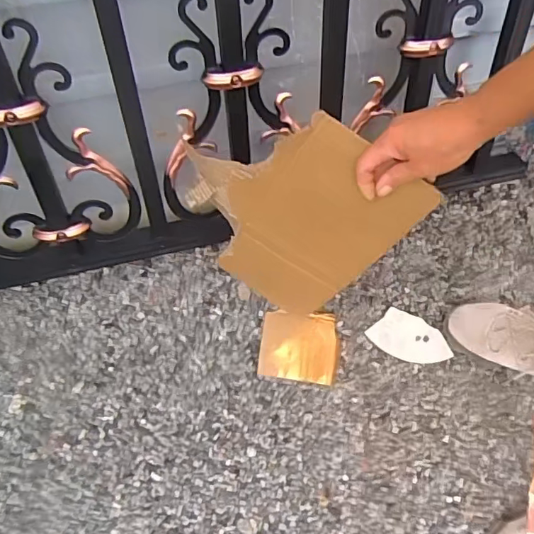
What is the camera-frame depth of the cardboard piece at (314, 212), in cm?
62.0
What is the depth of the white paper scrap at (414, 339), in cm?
86.4
